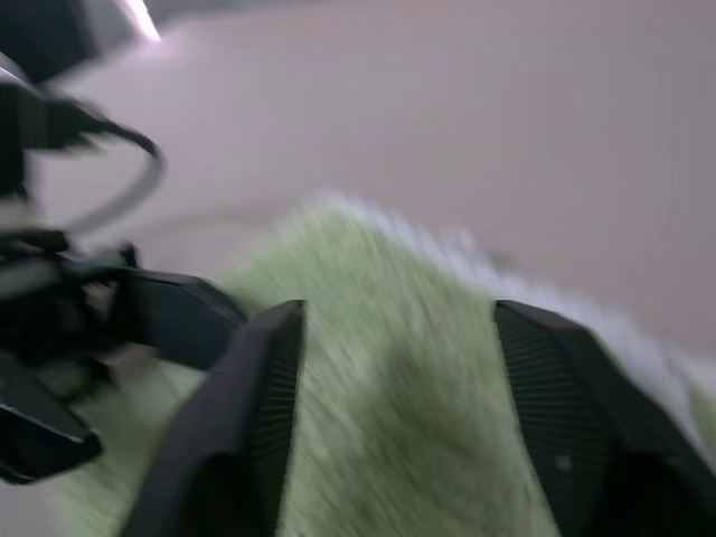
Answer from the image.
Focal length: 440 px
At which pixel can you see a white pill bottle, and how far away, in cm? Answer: not found
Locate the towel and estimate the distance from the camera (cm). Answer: (392,380), 11 cm
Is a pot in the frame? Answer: no
